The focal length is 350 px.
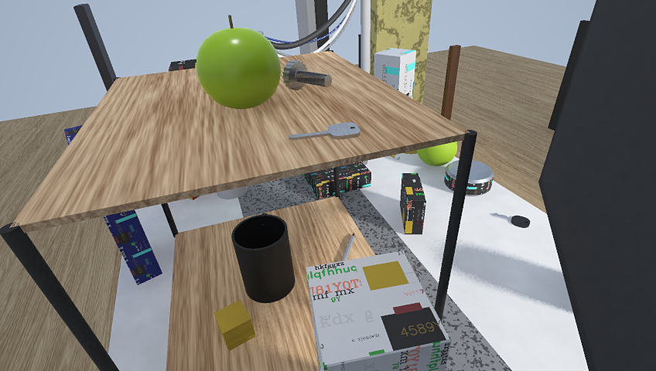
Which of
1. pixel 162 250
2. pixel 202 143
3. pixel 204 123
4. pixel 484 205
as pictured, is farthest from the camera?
pixel 484 205

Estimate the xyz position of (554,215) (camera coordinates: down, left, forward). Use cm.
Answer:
(2.9, -21.9, 33.8)

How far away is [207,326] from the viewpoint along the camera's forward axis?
1.412 ft

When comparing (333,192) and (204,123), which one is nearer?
(204,123)

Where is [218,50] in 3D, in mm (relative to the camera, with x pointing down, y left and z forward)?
(-107, 87, 278)

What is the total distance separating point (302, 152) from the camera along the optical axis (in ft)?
0.794

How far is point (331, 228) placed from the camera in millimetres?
576

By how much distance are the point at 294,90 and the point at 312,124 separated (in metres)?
0.094

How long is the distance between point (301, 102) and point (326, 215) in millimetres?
306

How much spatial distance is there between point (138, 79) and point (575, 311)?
510mm

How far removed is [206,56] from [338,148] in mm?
136

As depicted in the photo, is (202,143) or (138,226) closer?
(202,143)

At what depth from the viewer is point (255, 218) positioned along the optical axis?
461 millimetres

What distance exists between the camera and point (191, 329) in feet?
1.404

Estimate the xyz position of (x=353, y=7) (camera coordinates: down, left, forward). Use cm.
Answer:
(-42.5, -6.0, 83.2)

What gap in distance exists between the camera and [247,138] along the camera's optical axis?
0.267 m

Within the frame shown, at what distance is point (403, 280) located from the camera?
0.746 ft

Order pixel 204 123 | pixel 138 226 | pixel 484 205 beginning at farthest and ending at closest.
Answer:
pixel 484 205 → pixel 138 226 → pixel 204 123

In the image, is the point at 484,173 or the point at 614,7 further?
the point at 484,173

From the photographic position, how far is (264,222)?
0.466 metres

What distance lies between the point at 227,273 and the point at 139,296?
0.122 metres

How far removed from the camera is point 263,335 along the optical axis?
0.415 m

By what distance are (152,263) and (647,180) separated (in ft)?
1.775
